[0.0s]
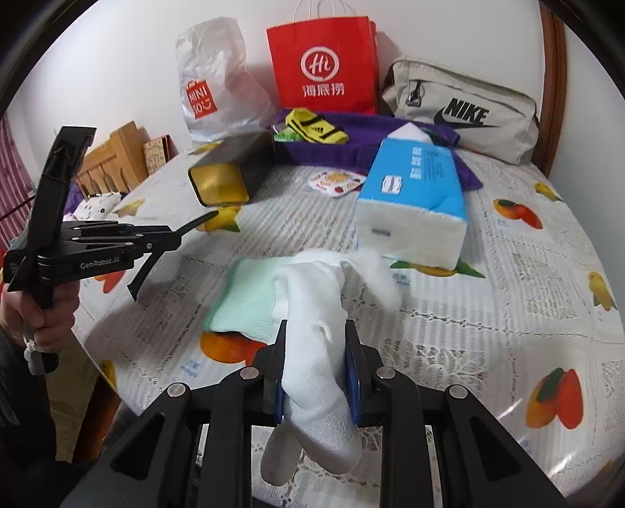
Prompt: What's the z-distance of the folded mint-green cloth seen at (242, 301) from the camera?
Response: 7.1 inches.

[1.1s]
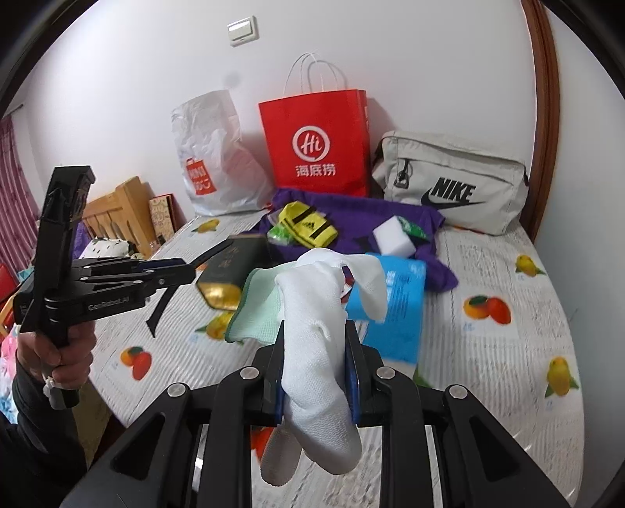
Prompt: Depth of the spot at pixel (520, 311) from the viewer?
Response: 10.4 inches.

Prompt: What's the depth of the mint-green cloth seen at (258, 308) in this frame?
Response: 6.9 inches.

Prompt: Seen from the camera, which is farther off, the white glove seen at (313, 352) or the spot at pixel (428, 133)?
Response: The spot at pixel (428, 133).

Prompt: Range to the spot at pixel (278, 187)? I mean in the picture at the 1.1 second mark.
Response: 23.2 inches.

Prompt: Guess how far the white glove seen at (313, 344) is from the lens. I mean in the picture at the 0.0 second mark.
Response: 3.6 inches.

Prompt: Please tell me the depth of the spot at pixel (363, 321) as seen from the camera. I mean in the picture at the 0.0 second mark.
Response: 6.4 inches.

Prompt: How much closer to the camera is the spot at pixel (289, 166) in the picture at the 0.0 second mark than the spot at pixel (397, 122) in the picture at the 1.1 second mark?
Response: 6.2 inches.

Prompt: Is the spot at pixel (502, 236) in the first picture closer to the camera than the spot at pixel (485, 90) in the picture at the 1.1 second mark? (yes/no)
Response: Yes.

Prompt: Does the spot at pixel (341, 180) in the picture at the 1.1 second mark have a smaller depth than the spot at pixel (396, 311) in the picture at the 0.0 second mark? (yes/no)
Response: No.

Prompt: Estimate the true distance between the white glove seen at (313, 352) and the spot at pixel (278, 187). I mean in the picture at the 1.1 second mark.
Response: 22.2 inches.

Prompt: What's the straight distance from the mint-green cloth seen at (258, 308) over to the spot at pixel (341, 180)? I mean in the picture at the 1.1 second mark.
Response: 16.9 inches.

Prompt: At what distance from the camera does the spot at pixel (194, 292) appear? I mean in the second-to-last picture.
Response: 7.7 inches.

